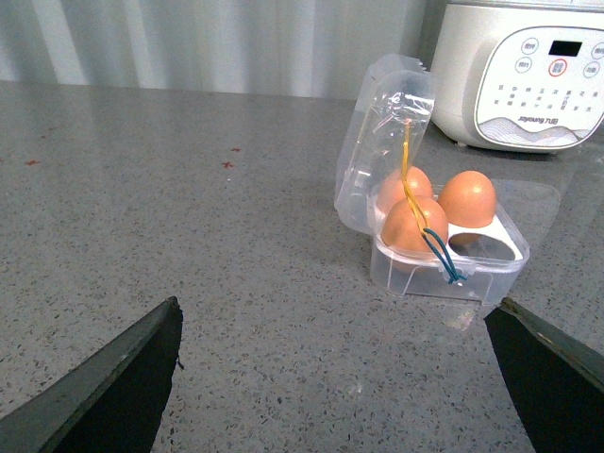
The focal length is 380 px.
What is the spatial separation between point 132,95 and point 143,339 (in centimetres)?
68.7

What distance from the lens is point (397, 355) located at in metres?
0.209

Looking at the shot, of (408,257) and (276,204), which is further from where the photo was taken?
(276,204)

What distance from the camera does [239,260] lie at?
0.274 m

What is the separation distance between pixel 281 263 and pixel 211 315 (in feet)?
0.218

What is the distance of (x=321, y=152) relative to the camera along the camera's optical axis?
46.9 cm

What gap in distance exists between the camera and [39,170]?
1.266 feet

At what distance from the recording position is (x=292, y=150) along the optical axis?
18.38 inches

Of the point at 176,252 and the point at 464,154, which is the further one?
the point at 464,154

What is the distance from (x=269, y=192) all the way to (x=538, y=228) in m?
0.250

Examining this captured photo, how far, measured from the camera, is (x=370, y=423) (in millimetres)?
175

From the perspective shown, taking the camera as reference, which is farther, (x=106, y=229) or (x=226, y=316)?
(x=106, y=229)

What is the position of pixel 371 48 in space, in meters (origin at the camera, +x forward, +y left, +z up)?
(0.670, -0.125, 0.328)

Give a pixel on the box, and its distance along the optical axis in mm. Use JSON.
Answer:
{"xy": [491, 268], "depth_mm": 229}

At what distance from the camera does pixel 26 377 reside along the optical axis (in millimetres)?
186

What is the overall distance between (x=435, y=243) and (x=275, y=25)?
0.577 m

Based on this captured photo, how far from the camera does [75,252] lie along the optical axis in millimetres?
272

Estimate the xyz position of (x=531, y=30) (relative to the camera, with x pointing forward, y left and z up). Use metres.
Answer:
(0.396, -0.245, 0.214)
